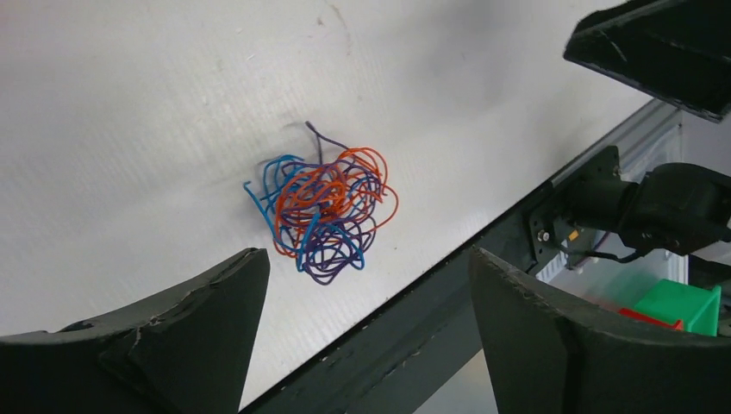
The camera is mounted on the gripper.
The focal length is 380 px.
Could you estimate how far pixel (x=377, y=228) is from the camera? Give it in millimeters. 322 millimeters.
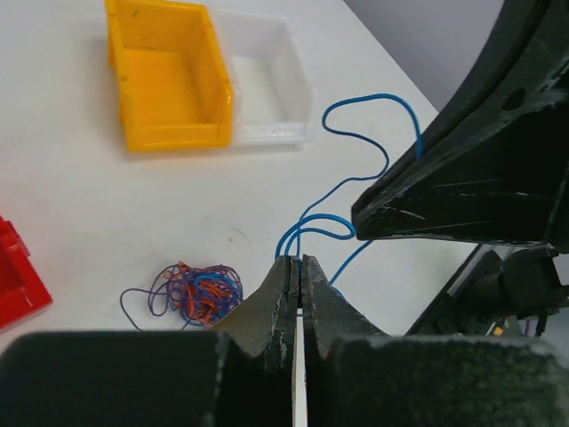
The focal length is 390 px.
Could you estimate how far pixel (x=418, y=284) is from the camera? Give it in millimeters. 543 millimeters.
